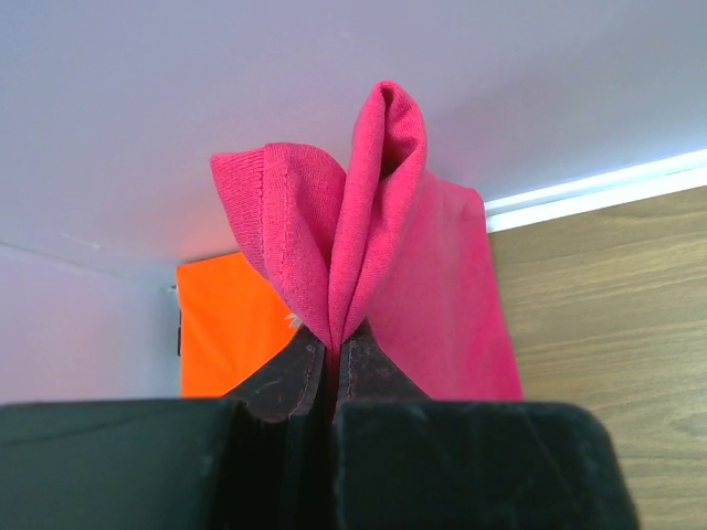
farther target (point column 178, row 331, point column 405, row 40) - point column 178, row 331
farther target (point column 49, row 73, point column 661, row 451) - point column 661, row 451
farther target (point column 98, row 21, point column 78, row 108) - point column 78, row 108
